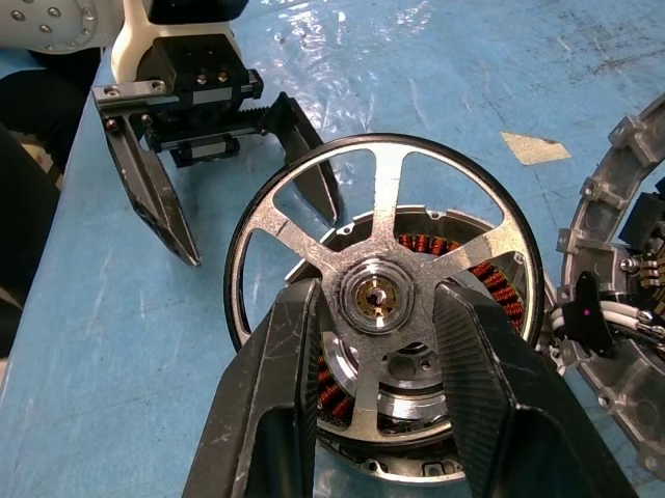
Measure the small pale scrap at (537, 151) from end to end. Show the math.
Actual size ≈ 2.8 cm
Edges: (510, 147), (569, 157)
Size in the image = √((569 − 510)² + (157 − 147)²) = 60 px
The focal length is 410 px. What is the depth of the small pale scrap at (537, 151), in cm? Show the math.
Distance from the camera = focal length × actual size / size in the image = 410 × 2.8 / 60 = 19.1 cm
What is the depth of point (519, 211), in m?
0.106
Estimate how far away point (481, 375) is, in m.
0.069
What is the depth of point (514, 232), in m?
0.106
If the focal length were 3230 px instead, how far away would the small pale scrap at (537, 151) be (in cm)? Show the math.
Distance from the camera = focal length × actual size / size in the image = 3230 × 2.8 / 60 = 150.7 cm
